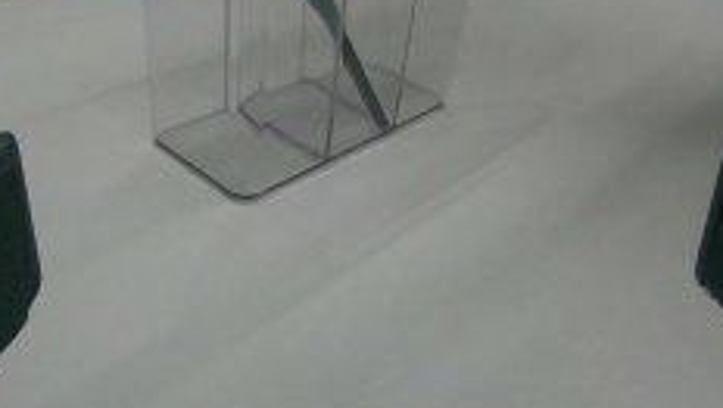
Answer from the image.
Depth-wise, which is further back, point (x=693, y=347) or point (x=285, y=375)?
point (x=693, y=347)
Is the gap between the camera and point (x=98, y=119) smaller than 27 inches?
yes
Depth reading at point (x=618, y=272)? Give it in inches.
9.2
